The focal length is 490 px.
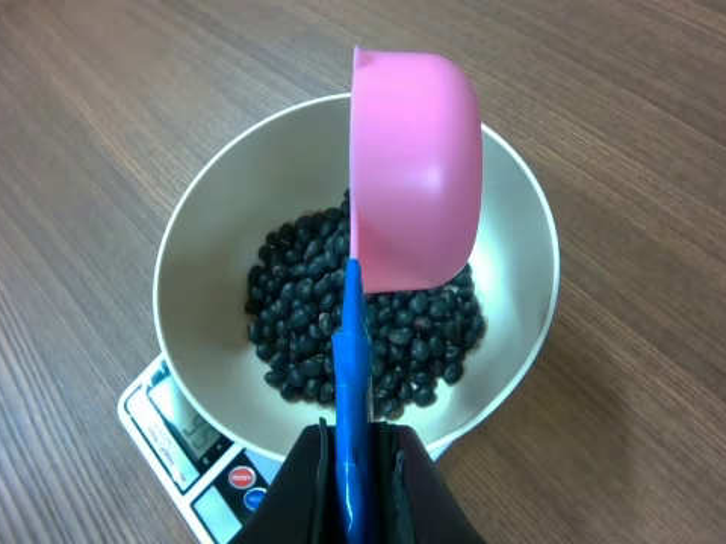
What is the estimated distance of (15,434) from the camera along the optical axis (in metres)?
0.31

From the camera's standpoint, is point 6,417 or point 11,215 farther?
point 11,215

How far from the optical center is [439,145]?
0.12 metres

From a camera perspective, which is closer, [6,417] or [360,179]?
[360,179]

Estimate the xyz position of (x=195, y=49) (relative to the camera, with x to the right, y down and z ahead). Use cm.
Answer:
(-14.4, -19.2, 41.9)

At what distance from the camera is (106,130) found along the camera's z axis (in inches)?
15.69

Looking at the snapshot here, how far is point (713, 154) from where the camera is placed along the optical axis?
29.8 centimetres

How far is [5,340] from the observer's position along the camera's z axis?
337mm

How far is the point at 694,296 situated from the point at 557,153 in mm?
118

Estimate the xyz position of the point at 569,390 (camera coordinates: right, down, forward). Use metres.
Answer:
(0.110, 0.063, 0.261)

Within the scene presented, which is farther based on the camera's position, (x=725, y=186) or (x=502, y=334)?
(x=725, y=186)

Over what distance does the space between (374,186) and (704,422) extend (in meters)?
0.23

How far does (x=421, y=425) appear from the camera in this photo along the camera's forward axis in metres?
0.22

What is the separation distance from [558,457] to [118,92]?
42.8cm

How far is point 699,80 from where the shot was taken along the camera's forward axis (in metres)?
0.32

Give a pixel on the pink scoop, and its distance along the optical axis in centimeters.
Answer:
[413,168], 12.5 centimeters

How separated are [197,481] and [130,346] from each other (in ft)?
0.35

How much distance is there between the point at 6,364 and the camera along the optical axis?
0.33 metres
